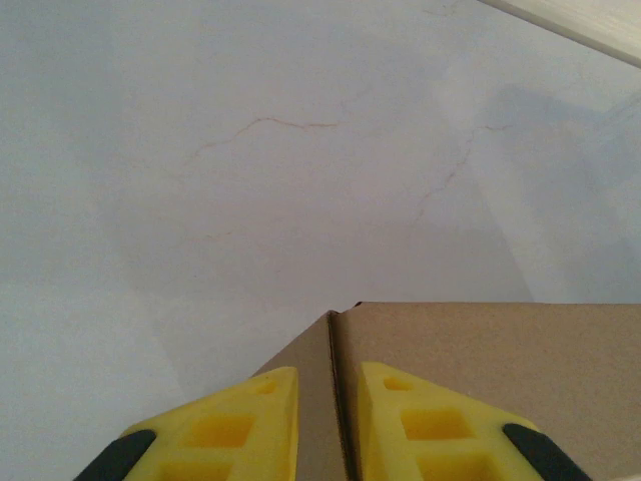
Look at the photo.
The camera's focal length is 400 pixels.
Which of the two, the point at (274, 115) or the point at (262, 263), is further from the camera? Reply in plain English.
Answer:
The point at (274, 115), by depth.
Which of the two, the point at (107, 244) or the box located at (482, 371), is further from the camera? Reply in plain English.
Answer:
The point at (107, 244), by depth.
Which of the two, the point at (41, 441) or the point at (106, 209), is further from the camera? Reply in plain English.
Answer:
The point at (106, 209), by depth.
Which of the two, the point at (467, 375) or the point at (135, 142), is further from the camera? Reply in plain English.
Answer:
The point at (135, 142), by depth.
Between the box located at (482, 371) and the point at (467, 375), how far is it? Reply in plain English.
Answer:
Estimated: 6 mm.
